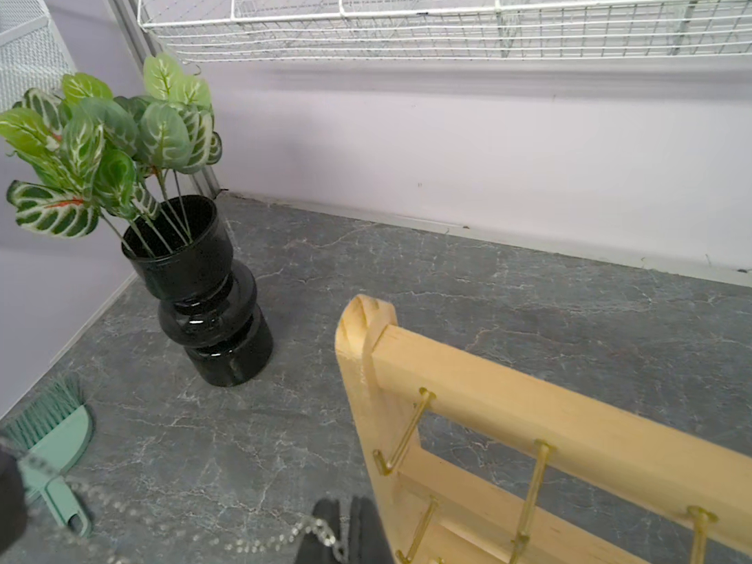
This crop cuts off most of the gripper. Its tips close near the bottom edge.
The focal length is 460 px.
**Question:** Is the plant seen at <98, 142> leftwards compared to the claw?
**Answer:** yes

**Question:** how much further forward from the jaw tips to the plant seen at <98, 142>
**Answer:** 28.7 cm

